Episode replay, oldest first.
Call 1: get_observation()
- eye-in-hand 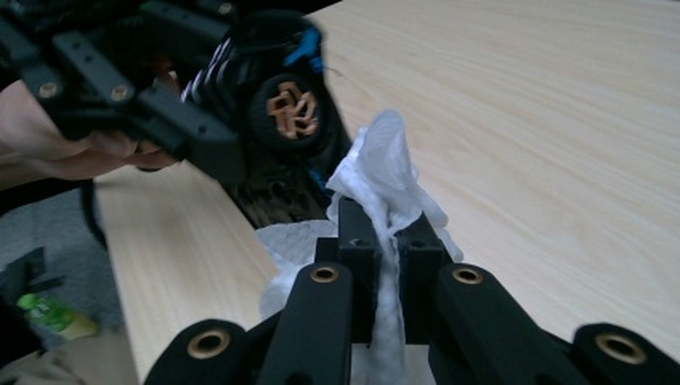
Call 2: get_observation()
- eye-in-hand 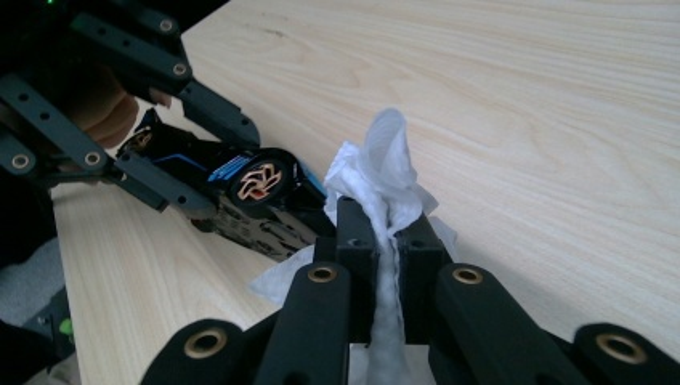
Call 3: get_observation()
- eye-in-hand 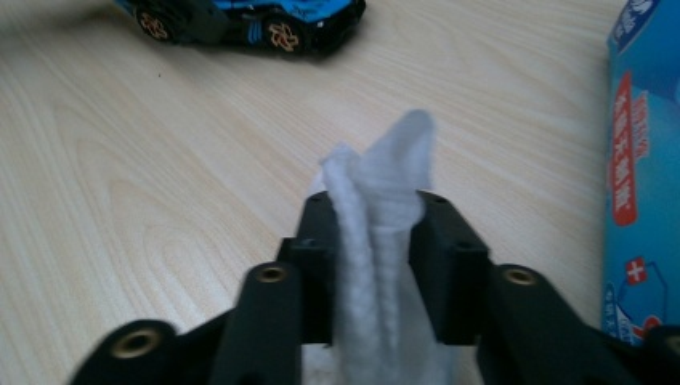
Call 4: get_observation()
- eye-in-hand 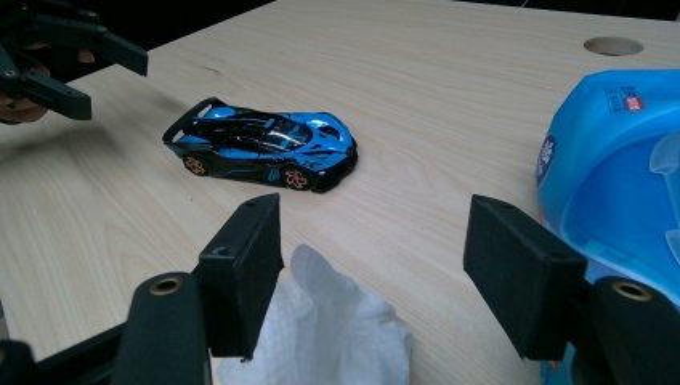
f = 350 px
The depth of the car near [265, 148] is 25.6 centimetres.
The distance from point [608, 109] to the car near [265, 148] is 20.2 centimetres.
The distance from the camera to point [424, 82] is 34.5 centimetres.
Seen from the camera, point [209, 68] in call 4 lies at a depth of 45.7 centimetres.
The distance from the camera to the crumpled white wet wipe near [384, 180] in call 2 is 9.5 centimetres.
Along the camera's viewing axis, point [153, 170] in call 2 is 13.7 centimetres out.
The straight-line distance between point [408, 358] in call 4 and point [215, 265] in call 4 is 11.5 centimetres.
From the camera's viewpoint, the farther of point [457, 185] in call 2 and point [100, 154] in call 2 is point [457, 185] in call 2.
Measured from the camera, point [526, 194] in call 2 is 15.5 centimetres away.
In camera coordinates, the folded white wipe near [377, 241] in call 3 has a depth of 8.9 centimetres.
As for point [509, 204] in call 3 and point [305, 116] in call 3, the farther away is point [305, 116] in call 3.
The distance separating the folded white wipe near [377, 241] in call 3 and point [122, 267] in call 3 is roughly 11.5 centimetres.
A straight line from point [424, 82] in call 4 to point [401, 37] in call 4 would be 12.9 centimetres long.
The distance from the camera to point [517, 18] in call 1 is 41.1 centimetres.
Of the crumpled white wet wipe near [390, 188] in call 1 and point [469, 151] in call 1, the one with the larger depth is point [469, 151] in call 1.
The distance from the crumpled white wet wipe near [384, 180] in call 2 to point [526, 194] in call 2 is 9.4 centimetres.
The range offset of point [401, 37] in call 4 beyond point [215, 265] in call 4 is 37.4 centimetres.
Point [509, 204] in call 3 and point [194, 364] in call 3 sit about 12.2 centimetres from each other.
